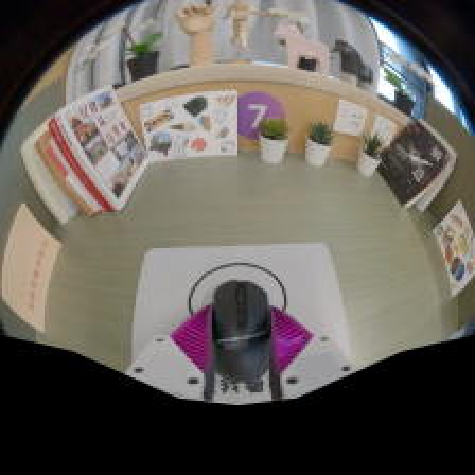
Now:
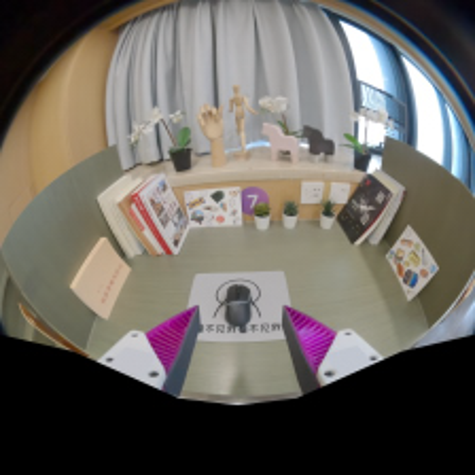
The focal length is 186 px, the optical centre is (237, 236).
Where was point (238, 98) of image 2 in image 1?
[240, 4]
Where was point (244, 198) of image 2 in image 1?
[243, 109]
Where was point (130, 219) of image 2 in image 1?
[48, 162]
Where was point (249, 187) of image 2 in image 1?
[252, 92]
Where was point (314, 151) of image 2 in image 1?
[349, 71]
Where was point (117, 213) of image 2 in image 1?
[37, 158]
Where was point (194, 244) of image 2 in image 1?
[150, 190]
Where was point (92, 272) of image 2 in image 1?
[10, 266]
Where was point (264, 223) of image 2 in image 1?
[276, 151]
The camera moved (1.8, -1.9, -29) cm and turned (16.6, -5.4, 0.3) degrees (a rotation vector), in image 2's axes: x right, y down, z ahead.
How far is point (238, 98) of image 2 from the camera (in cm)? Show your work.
Same point in image 1: (240, 4)
Lens distortion: too large to triangulate
Depth ≈ 56.7 cm
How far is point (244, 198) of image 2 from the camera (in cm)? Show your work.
Same point in image 1: (243, 109)
Lens distortion: too large to triangulate
Depth ≈ 66.1 cm
